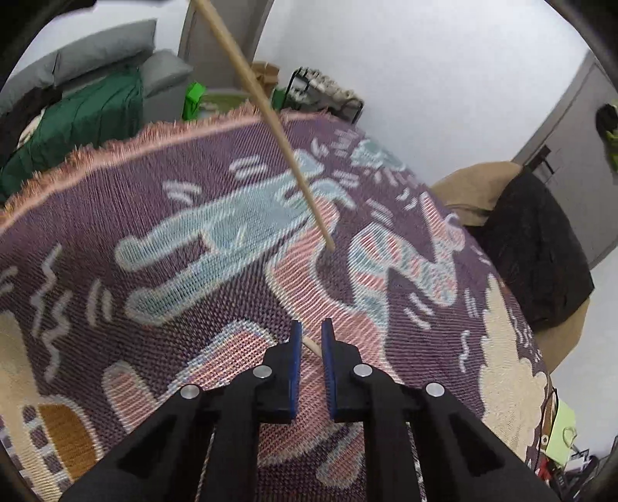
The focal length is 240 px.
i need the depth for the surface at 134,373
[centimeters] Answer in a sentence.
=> The depth of the surface at 134,373 is 9.6 cm.
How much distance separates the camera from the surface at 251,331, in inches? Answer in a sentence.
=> The surface at 251,331 has a depth from the camera of 5.3 in.
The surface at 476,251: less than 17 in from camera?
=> Yep
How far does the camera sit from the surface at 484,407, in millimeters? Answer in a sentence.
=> In this image, the depth of the surface at 484,407 is roughly 157 mm.
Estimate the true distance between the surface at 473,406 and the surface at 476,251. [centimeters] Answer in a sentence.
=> Measured point to point, the surface at 473,406 and the surface at 476,251 are 23.4 cm apart.
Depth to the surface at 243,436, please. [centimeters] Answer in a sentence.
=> From where the picture was taken, the surface at 243,436 is about 4.9 cm away.
